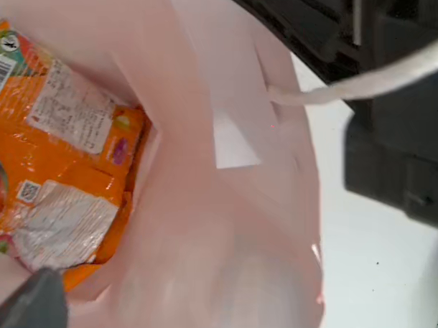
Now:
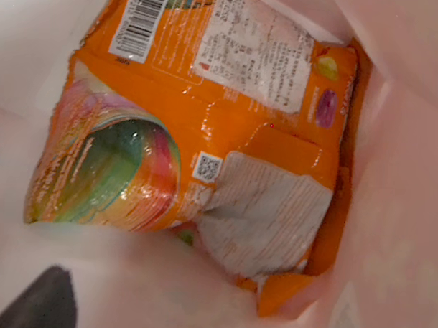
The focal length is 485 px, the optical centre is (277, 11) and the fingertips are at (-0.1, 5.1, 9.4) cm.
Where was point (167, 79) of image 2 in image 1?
[5, 126]
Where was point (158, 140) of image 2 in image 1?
out of view
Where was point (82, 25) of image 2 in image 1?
out of view
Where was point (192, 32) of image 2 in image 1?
[29, 94]
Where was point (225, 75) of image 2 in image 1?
[50, 126]
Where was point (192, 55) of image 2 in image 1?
[27, 110]
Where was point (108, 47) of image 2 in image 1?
out of view
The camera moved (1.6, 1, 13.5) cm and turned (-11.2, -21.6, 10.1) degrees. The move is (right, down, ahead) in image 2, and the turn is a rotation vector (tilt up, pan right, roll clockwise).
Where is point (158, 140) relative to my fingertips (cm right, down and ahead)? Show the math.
Match in image 1: out of view, so can't triangulate
Depth by eye ≈ 21.4 cm
Right of the camera ≈ -5.3 cm
Down from the camera ≈ 5.3 cm
Offset = (right, down, depth) − fingertips = (-5.3, 5.3, 21.4) − (-0.1, 5.1, 9.4) = (-5.2, 0.2, 12.0) cm
Between the fingers? no
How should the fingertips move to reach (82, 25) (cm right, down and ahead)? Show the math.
Match in image 1: out of view, so can't triangulate
Depth by eye ≈ 24.1 cm
Right of the camera = (x − centre x) × depth ÷ focal length = (82 − 277) × 24.1 ÷ 485 = -9.7 cm
Down from the camera = (y − centre y) × depth ÷ focal length = (25 − 11) × 24.1 ÷ 485 = 0.7 cm
Offset = (right, down, depth) − fingertips = (-9.7, 0.7, 24.1) − (-0.1, 5.1, 9.4) = (-9.6, -4.4, 14.7) cm
Between the fingers? no
